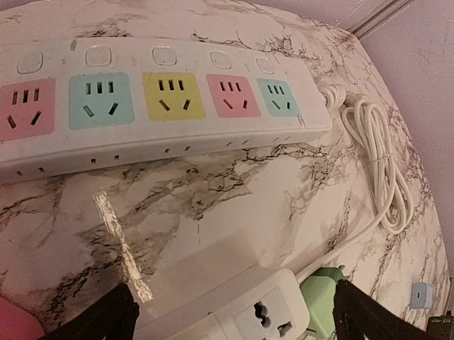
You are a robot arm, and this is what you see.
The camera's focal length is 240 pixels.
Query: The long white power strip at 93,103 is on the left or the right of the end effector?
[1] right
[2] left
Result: 2
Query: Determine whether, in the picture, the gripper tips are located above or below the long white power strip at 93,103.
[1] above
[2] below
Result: 2
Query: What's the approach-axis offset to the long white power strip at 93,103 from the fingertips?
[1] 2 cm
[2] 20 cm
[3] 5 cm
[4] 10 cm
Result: 3
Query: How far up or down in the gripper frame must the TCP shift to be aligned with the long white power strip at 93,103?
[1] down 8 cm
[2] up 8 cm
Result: 2
